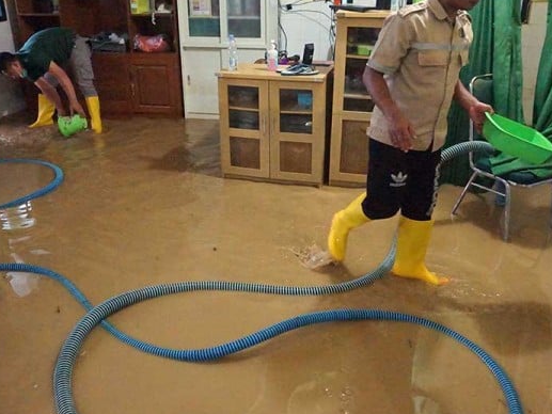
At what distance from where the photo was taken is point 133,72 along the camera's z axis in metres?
5.16

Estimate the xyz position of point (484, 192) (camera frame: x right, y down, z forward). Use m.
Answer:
(1.38, -0.10, 3.51)

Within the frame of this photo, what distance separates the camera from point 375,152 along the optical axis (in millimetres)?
2196

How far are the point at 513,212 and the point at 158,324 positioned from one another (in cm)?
226

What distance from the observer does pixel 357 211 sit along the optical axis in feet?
8.03

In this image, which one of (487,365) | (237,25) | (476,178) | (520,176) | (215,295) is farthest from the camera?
(237,25)

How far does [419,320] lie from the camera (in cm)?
221

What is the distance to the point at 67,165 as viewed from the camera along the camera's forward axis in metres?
3.98

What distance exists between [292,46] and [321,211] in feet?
6.96

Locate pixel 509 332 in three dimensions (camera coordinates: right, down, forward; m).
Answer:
(0.96, 0.51, 2.18)

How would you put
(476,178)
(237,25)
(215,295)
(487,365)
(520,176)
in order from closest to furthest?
(487,365), (215,295), (520,176), (476,178), (237,25)

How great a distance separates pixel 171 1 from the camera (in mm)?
5049

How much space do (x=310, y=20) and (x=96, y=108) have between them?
2.08 meters

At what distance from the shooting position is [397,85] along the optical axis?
6.90 feet

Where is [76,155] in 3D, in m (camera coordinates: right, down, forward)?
(-1.60, -0.42, 4.21)

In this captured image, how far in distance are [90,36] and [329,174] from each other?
3.21 metres

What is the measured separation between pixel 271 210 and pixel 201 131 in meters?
1.84

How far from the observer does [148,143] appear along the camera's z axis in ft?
14.7

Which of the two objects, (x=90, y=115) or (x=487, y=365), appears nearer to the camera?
(x=487, y=365)

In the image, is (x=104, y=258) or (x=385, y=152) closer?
(x=385, y=152)

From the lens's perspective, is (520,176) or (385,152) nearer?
(385,152)

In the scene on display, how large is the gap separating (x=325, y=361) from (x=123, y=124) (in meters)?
3.73

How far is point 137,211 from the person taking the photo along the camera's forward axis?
3.23m
